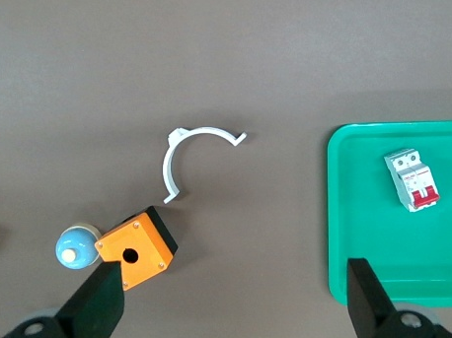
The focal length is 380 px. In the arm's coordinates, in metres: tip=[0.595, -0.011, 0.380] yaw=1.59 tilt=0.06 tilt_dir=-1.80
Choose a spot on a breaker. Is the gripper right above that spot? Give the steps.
Breaker: at (411, 180)
Where the gripper would land: (266, 142)
Offset right in the picture ~ 0.184 m
Offset up in the picture ~ -0.041 m
Picture right, in the arm's axes = (cos(yaw), sin(yaw)) = (cos(1.59), sin(1.59)) = (-0.019, 1.000)
Picture up, in the arm's axes = (-sin(yaw), cos(yaw)) = (-1.000, -0.019)
Move = offset right * picture right + offset up * picture up = 0.184 * (-0.019, 1.000) + (-0.041) * (-1.000, -0.019) = (0.038, 0.185) m
New position = tip + move = (0.595, -0.011) + (0.038, 0.185) = (0.633, 0.174) m
Distance to move = sqrt(0.038**2 + 0.185**2) = 0.189 m
Lined up (within 0.02 m)? 0.189 >= 0.02, so no
